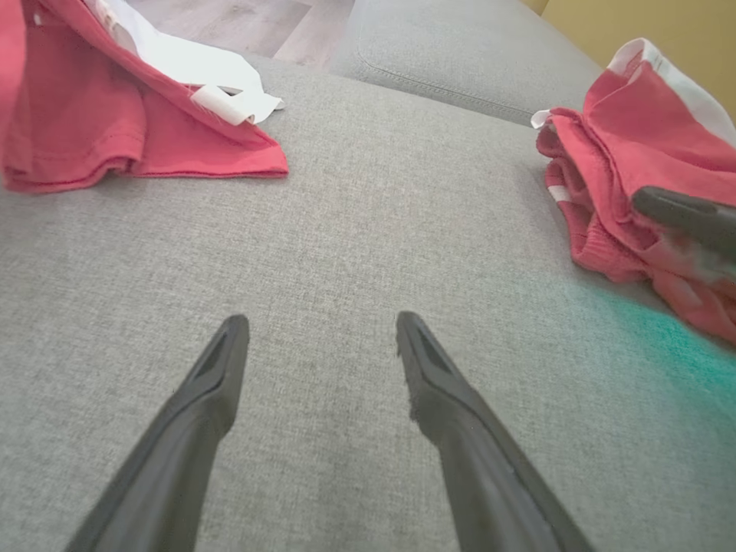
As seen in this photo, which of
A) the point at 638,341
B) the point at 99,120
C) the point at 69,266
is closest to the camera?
the point at 69,266

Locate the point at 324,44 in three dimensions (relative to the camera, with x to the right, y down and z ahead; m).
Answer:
(-0.186, -0.991, 1.617)

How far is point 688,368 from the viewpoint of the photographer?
19.7 cm

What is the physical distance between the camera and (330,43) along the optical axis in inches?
65.14

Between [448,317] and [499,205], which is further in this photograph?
[499,205]

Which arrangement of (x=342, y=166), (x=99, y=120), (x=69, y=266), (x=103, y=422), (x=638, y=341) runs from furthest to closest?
(x=342, y=166)
(x=638, y=341)
(x=99, y=120)
(x=69, y=266)
(x=103, y=422)

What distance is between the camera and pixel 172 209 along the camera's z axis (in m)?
0.18

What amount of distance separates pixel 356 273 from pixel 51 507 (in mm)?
141

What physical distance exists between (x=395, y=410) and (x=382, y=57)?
0.55 meters

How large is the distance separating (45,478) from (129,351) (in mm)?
47

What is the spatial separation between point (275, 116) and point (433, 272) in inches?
6.37

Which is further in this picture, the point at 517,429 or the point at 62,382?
the point at 517,429

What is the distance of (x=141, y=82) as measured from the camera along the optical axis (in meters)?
0.19

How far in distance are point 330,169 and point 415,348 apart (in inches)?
6.53

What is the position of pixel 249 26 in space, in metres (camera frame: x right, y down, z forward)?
(-0.495, -1.049, 1.545)

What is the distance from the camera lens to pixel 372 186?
0.750 feet

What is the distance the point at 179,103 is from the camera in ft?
0.64

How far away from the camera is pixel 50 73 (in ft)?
0.54

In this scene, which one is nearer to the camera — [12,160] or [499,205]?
[12,160]

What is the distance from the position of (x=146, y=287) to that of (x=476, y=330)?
0.14m

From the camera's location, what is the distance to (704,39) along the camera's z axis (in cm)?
69.4

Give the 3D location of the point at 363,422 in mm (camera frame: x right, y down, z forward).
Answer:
(-2, 54, 137)

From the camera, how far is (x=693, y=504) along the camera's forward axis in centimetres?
15.2
